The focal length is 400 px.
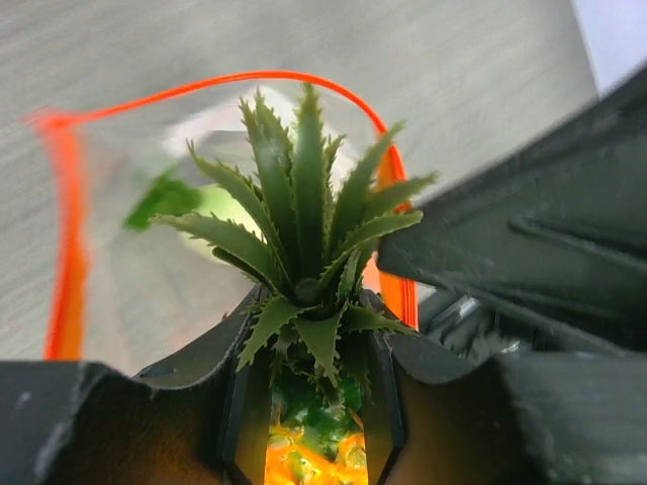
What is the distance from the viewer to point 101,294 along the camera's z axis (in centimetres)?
33.2

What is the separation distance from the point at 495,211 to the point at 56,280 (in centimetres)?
34.4

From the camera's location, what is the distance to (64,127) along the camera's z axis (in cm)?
30.9

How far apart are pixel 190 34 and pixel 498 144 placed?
1.128 ft

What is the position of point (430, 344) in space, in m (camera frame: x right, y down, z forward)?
(0.023, 0.022, 0.087)

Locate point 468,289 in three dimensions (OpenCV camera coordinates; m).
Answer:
(0.040, 0.012, 0.109)

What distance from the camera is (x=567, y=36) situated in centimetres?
47.2

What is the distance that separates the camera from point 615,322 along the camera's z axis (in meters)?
0.101

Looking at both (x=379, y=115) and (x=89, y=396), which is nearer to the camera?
(x=89, y=396)

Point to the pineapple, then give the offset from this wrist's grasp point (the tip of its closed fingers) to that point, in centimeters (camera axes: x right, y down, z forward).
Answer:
(303,243), offset (-0.2, -1.9, -3.8)

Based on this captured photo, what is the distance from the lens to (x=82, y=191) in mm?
319

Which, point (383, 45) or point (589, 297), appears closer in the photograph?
point (589, 297)

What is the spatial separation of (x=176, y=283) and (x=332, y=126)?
20.6cm

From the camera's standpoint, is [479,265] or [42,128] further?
[42,128]

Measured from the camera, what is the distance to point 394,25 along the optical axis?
15.54 inches

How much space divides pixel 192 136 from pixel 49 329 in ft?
0.651

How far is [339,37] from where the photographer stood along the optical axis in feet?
1.236

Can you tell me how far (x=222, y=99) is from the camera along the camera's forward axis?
34.6 cm
